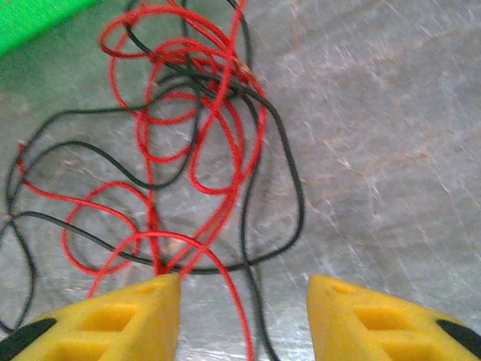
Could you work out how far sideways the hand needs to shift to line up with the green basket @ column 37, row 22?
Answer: Left by 6.2 inches
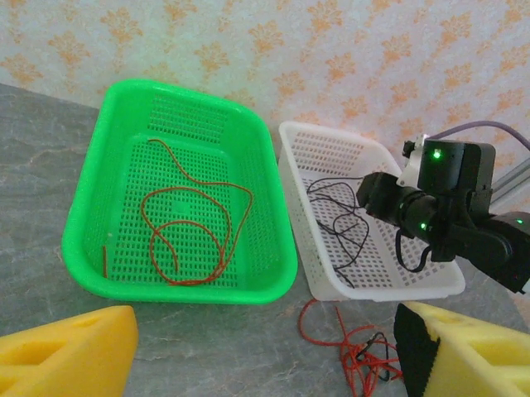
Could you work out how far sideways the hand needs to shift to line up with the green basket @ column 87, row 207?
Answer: Left by 7.7 inches
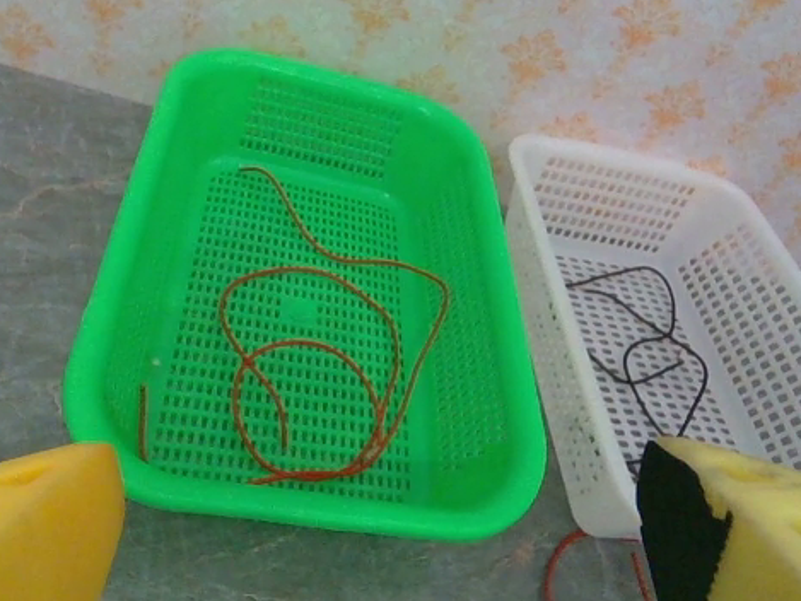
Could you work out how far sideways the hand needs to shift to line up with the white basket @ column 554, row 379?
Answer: Right by 5.3 inches
